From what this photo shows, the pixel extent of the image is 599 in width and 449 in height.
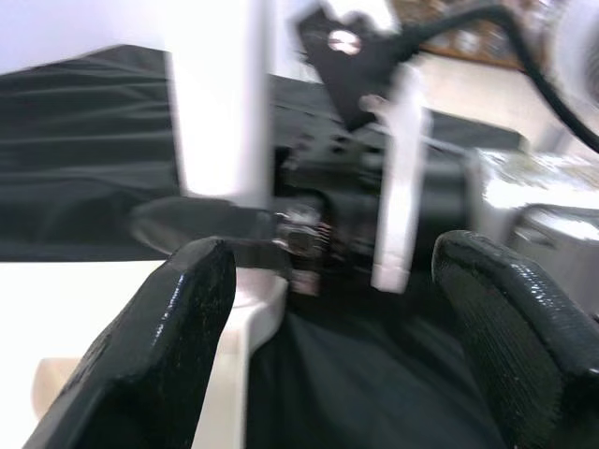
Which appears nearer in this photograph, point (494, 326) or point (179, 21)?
point (494, 326)

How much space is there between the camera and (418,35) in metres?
0.107

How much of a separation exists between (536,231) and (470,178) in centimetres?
2.9

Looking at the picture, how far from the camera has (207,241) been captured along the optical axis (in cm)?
9.5

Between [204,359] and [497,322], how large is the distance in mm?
59

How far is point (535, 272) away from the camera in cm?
7.1

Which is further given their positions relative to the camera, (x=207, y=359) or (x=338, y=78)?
(x=338, y=78)

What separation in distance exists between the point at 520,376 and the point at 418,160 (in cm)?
7.9

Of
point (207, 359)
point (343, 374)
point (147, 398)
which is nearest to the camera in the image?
point (147, 398)

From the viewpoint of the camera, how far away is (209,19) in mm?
121

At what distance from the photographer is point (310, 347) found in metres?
0.218

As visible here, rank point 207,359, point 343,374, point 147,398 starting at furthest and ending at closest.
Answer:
point 343,374, point 207,359, point 147,398

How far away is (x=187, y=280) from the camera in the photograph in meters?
0.071

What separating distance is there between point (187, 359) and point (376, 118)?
0.295 ft

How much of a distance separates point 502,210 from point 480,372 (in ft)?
0.220

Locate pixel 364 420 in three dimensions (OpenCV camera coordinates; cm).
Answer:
(3.1, 9.7, 18.7)

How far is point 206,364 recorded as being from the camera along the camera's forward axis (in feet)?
0.269

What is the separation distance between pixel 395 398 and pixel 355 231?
104mm

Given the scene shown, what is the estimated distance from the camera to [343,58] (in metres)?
0.116

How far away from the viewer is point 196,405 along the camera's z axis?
76 mm

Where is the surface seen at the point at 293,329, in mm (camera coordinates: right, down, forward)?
(-5, 63, 226)

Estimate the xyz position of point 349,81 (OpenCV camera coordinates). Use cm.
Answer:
(1.5, -4.4, 11.8)

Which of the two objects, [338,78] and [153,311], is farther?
[338,78]
